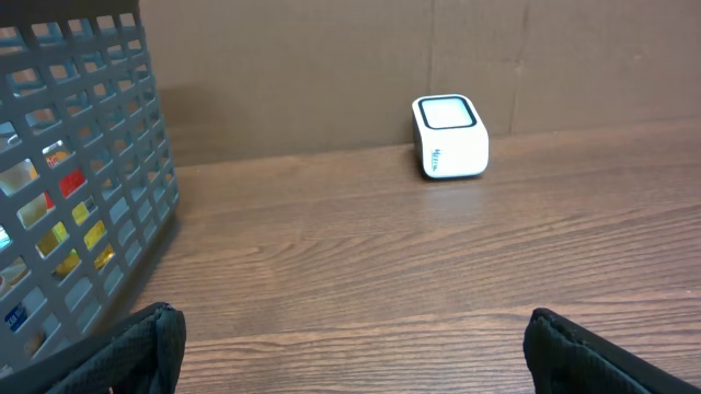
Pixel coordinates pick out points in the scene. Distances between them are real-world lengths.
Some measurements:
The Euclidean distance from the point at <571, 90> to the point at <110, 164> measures 26 inches.
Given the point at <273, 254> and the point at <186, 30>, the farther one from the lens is the point at <186, 30>.
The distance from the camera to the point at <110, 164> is 11 inches.
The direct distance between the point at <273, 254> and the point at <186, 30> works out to 15 inches.
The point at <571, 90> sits 23 inches from the camera.
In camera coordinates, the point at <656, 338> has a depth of 10 inches.
